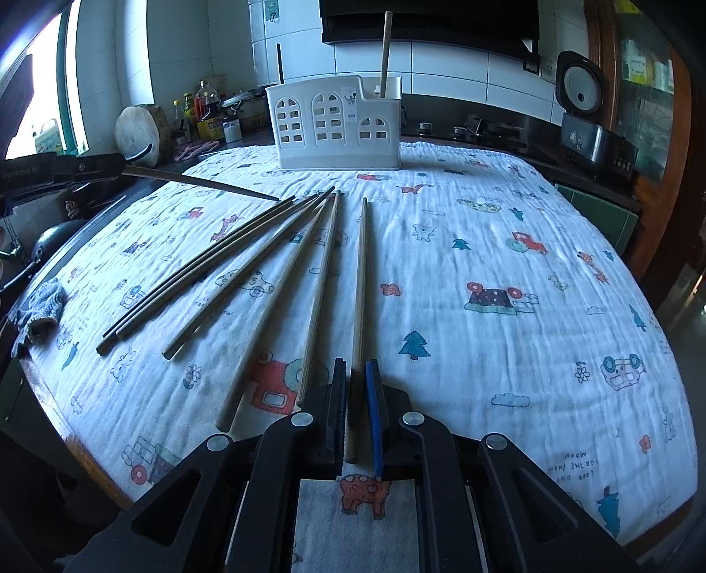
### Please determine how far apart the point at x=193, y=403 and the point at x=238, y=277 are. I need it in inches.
It comes to 4 in.

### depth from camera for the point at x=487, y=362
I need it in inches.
The depth is 5 in.

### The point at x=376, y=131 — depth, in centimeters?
Approximately 32 cm.

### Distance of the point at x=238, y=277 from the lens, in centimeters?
18 cm from the camera.

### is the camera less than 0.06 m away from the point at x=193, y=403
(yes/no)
no

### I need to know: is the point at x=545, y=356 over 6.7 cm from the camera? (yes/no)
yes

